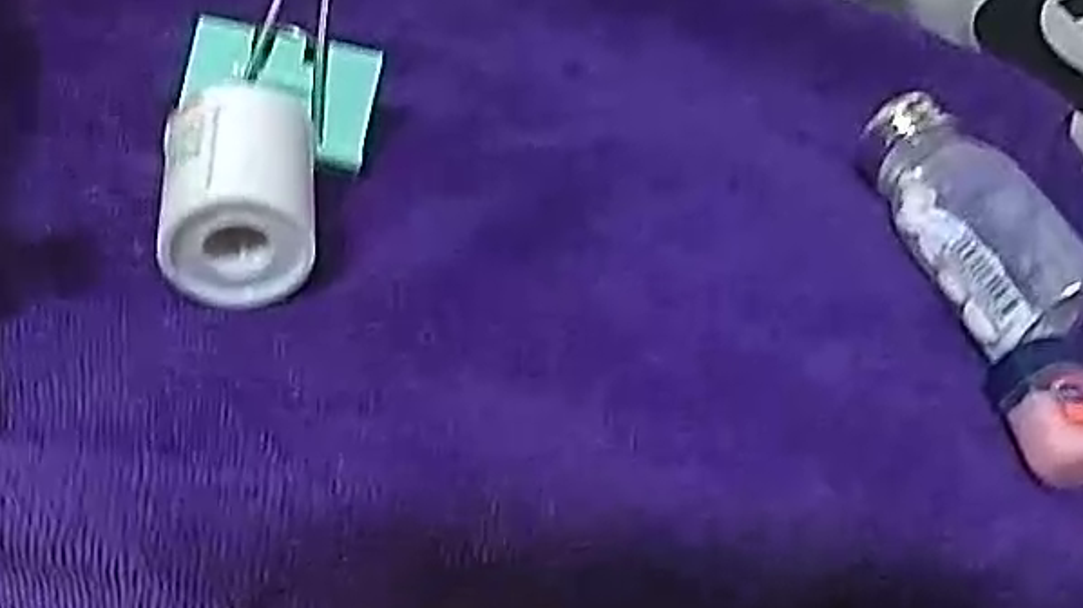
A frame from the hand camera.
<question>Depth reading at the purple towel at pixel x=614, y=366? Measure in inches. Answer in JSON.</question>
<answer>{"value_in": 9.0}</answer>
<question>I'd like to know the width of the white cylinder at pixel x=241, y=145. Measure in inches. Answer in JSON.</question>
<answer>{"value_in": 1.1}</answer>
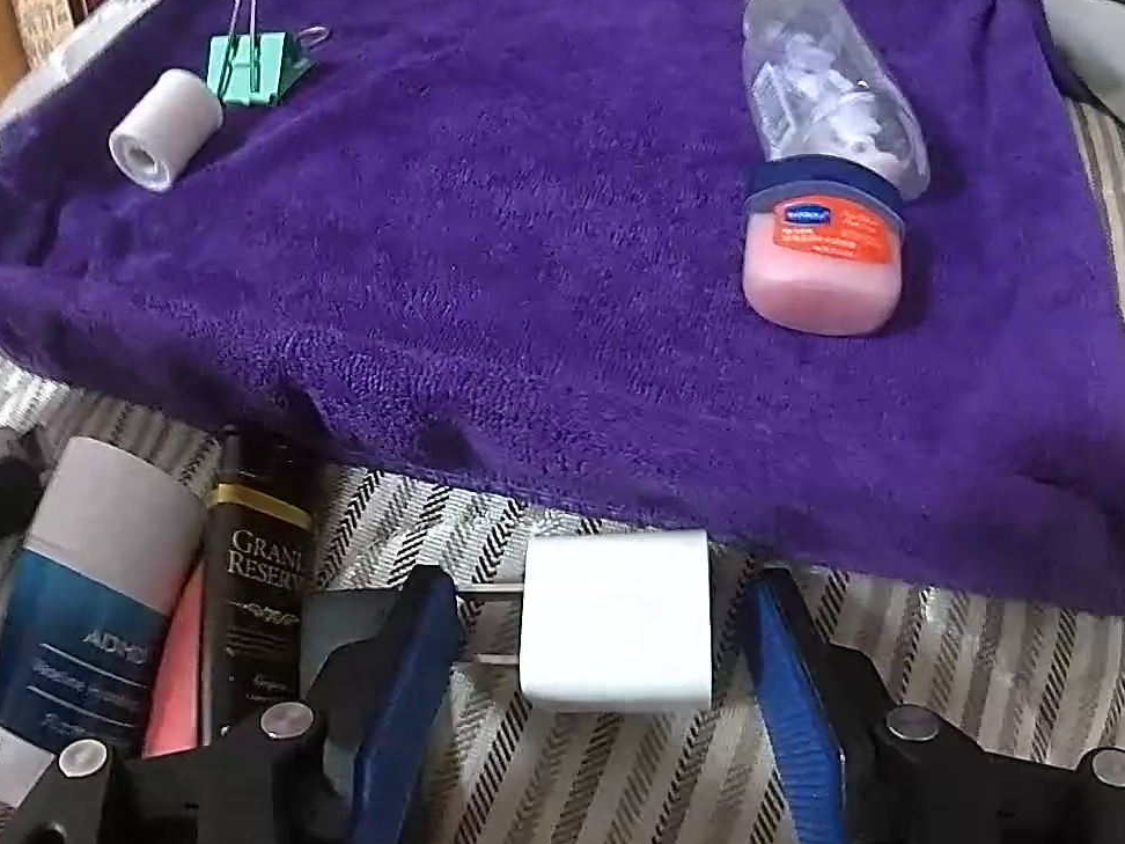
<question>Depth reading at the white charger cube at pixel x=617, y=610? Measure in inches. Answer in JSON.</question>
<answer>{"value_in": 4.2}</answer>
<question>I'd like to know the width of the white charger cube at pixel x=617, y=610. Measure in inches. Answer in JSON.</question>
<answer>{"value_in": 1.1}</answer>
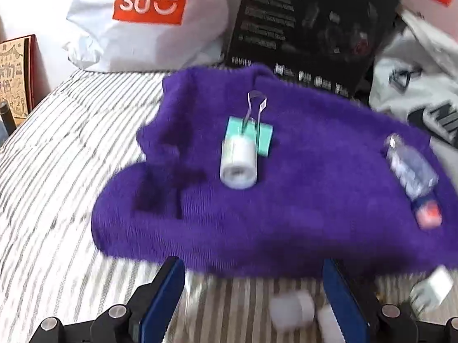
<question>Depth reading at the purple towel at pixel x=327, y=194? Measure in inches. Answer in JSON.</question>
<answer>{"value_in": 8.8}</answer>
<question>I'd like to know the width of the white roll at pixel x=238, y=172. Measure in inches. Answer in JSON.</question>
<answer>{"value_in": 1.1}</answer>
